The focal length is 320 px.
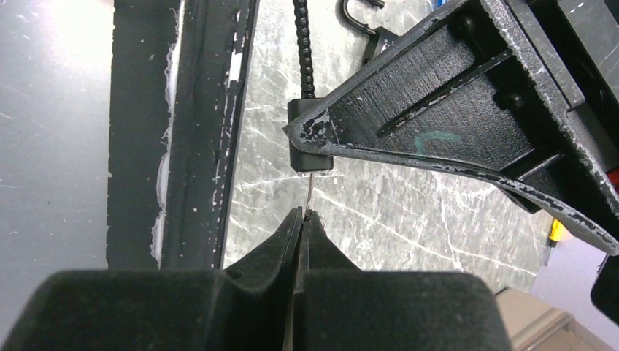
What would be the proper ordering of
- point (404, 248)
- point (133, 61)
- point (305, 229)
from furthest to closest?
point (404, 248)
point (133, 61)
point (305, 229)

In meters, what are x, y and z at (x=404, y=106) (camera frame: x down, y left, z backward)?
(-0.025, -0.033, -0.119)

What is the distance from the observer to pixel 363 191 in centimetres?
45.1

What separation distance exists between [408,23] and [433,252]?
372 mm

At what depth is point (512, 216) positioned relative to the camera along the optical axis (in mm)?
614

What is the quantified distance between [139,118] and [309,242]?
0.927ft

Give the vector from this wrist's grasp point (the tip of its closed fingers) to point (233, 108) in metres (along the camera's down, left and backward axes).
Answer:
(-0.090, 0.083, -0.198)

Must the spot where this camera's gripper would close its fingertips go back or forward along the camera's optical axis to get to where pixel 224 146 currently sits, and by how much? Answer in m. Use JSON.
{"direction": "forward", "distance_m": 0.206}

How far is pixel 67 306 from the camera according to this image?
0.102 ft

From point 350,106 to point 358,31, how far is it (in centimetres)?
29.6

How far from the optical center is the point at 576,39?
0.094 meters

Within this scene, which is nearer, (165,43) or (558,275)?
(165,43)

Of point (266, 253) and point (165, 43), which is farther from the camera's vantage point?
point (165, 43)

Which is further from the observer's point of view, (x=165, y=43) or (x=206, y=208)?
(x=206, y=208)

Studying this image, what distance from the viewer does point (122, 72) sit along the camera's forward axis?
0.294 metres

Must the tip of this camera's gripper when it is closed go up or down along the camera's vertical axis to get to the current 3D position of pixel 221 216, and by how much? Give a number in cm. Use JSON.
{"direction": "down", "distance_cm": 3.1}

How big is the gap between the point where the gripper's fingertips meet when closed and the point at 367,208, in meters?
0.326

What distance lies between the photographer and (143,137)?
0.316 m

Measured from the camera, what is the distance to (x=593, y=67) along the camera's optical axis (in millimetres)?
95

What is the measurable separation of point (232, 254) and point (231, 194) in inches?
3.22

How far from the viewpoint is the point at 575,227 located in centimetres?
11.1

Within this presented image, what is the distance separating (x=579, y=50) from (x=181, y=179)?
341mm

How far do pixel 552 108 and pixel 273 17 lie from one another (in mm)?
305

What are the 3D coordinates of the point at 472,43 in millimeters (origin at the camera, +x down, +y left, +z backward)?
(-45, -55, -109)

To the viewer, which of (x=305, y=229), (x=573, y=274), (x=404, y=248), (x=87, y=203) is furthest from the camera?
(x=573, y=274)

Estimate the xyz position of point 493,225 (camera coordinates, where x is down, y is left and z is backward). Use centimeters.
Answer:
(9.8, -33.9, -59.8)

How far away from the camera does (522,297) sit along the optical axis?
641 millimetres
